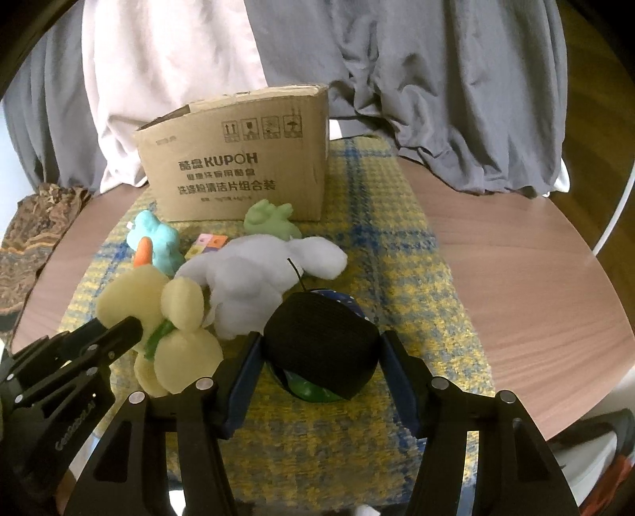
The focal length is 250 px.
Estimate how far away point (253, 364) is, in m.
0.094
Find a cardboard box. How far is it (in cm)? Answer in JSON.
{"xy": [212, 158], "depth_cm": 22.8}
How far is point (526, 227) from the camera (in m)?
0.296
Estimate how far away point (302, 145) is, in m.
0.213
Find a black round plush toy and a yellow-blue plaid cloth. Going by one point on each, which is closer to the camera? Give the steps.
Black round plush toy: pixel (316, 339), depth ≈ 10.1 cm
Yellow-blue plaid cloth: pixel (294, 454), depth ≈ 13.0 cm
Compare the depths: 10.1 < 13.0
Answer: black round plush toy
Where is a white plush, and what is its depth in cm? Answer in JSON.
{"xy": [248, 276], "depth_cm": 16.0}
